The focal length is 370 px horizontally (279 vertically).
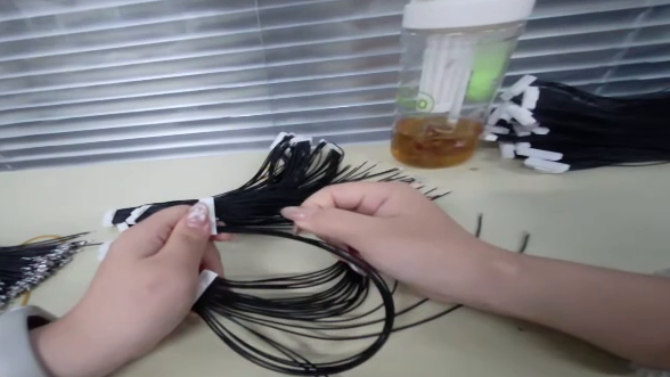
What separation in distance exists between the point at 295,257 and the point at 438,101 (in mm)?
217

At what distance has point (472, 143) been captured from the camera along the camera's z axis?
15.01 inches

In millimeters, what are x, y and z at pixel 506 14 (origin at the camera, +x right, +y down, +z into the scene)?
(113, -160, 310)

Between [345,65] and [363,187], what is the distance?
390 millimetres

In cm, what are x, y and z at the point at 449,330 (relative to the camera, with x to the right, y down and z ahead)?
(5.8, 10.0, 20.8)

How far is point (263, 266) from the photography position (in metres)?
0.251

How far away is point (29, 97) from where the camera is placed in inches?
15.47

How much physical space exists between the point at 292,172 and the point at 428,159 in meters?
0.132

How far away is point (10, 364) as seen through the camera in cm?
12.3

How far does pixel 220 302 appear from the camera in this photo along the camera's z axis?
19.0 centimetres

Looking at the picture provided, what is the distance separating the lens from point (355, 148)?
448 mm

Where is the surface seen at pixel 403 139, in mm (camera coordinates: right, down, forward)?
(61, -62, 394)

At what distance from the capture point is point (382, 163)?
388mm

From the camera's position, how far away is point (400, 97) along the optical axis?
0.369 meters

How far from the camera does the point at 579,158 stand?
0.388 meters
